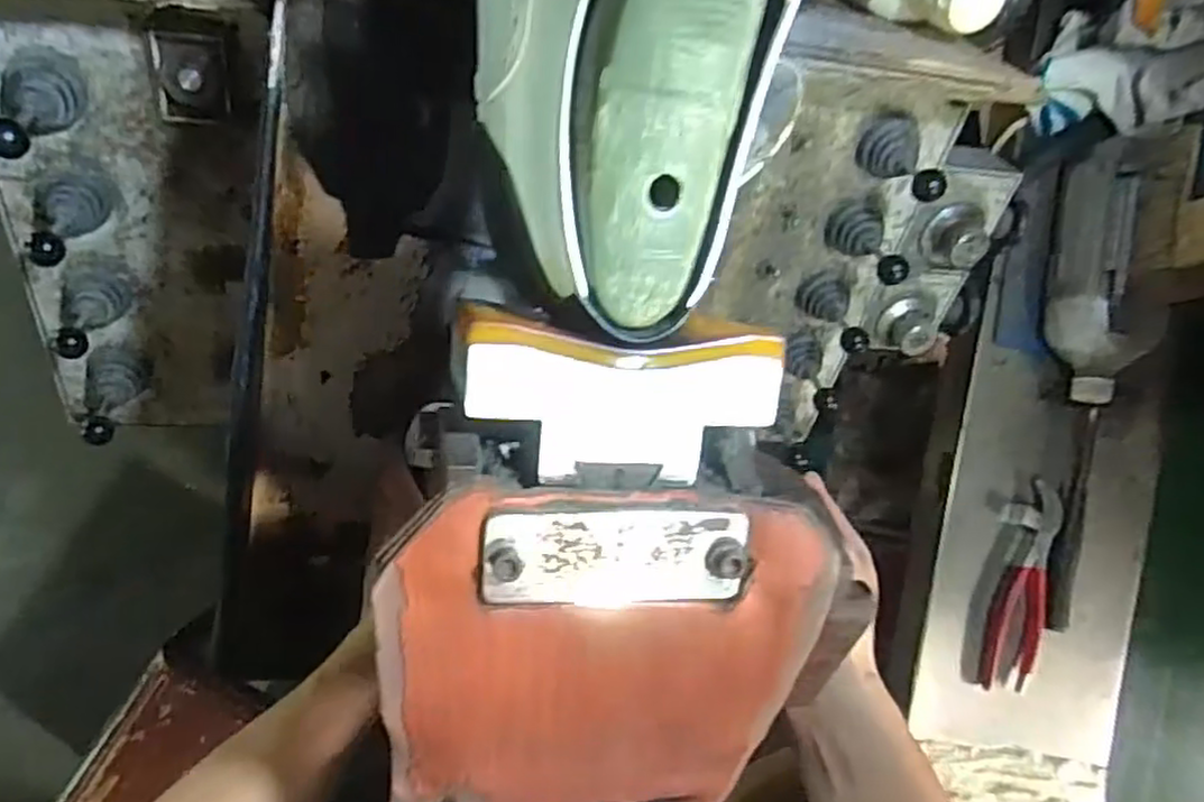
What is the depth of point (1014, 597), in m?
0.70
